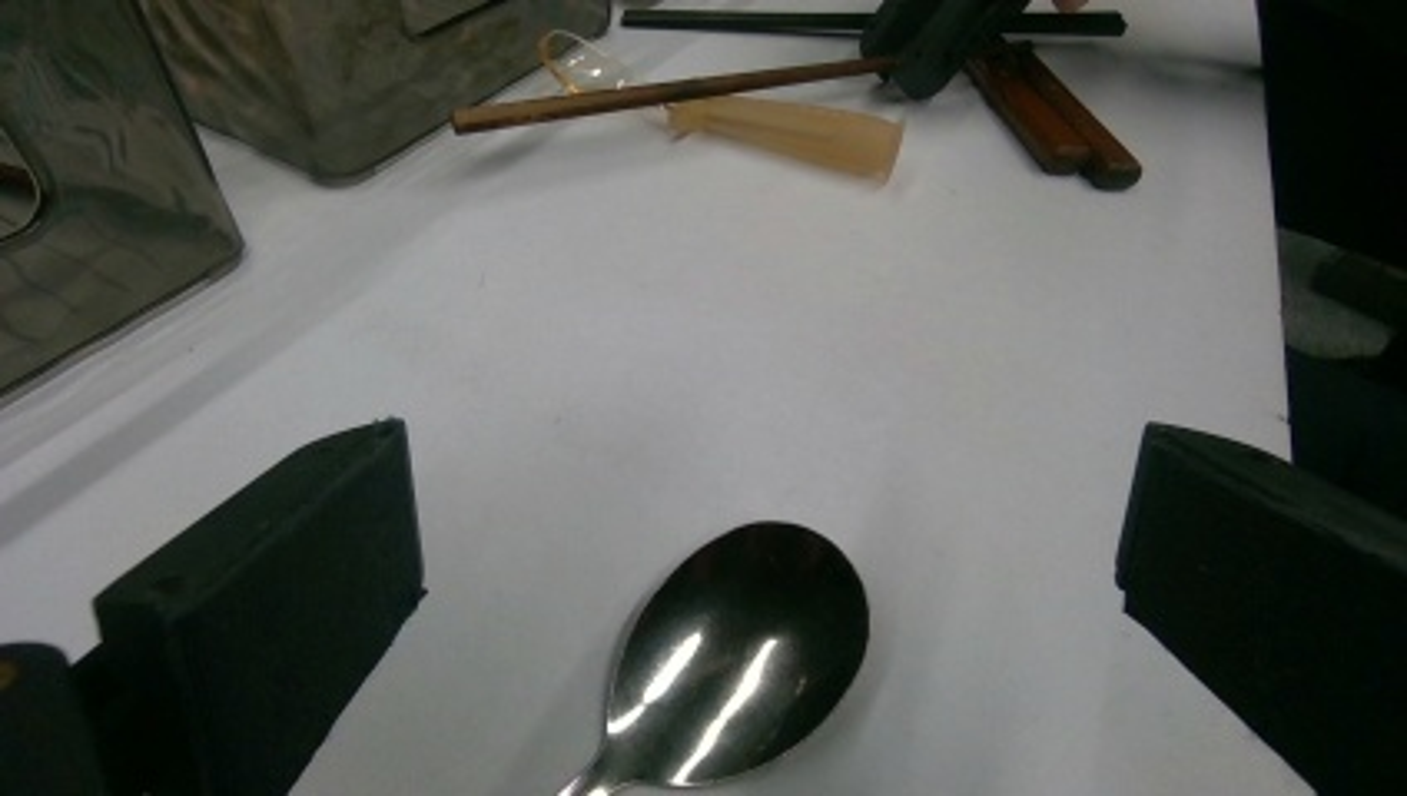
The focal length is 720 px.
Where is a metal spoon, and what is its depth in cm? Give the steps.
Location: (741, 655)
Edges: (635, 611), (784, 748)
Span in pixels = sqrt((784 - 635)**2 + (748 - 611)**2) = 202 px
Physical span ~ 3.5 cm
Depth = focal length * physical span / span in pixels = 720 * 3.5 / 202 = 12.5 cm
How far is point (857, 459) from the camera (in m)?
0.17
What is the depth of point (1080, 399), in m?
0.19
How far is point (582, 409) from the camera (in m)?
0.17
